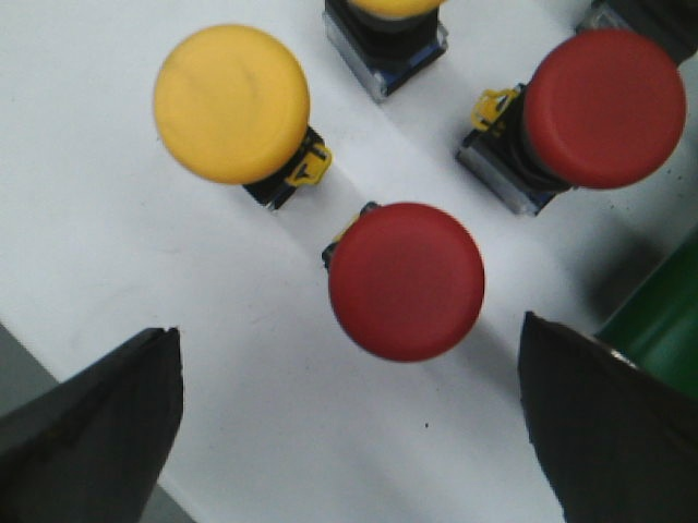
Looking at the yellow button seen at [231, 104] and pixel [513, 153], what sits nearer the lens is the yellow button seen at [231, 104].
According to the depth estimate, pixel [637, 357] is 133 millimetres from the camera.
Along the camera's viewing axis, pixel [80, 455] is 73 millimetres out.
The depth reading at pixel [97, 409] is 78 millimetres.
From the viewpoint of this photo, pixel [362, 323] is 129 millimetres away.
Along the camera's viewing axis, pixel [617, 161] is 129 millimetres out.
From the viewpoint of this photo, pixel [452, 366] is 203 millimetres away.
